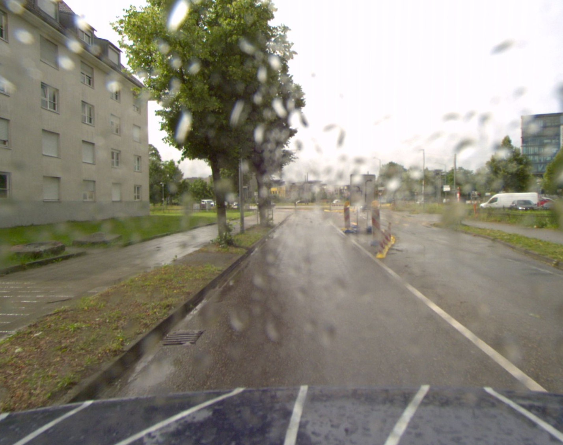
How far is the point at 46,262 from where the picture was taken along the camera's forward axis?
30.1 feet

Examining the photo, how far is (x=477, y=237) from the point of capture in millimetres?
14789

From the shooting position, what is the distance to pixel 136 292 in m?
6.48

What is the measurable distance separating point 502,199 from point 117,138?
4533 centimetres

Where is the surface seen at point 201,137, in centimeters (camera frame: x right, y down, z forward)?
(-240, -260, 1100)

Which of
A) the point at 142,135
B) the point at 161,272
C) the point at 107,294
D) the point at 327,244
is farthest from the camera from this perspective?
the point at 142,135

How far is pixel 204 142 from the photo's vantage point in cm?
1032

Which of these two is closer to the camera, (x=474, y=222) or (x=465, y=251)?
(x=465, y=251)

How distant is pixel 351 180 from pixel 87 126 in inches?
750

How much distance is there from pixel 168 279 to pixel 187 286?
667 mm

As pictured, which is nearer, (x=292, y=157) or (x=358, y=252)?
(x=358, y=252)

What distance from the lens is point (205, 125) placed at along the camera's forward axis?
9707 millimetres

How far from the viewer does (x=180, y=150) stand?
34.9 feet

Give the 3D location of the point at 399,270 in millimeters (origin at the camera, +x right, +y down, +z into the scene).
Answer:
(2967, 1169, 8764)

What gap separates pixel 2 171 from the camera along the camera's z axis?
61.5ft

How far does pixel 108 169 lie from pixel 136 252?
1934 cm

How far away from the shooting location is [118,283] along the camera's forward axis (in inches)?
289

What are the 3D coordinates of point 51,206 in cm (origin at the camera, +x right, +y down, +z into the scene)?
(-1351, -100, 2222)

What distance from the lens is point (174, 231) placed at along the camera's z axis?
57.3 ft

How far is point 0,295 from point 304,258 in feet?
22.1

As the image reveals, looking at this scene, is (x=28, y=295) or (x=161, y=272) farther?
(x=161, y=272)

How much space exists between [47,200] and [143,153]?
13.2 meters

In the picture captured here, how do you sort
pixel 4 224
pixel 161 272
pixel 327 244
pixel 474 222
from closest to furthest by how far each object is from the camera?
pixel 161 272
pixel 327 244
pixel 4 224
pixel 474 222
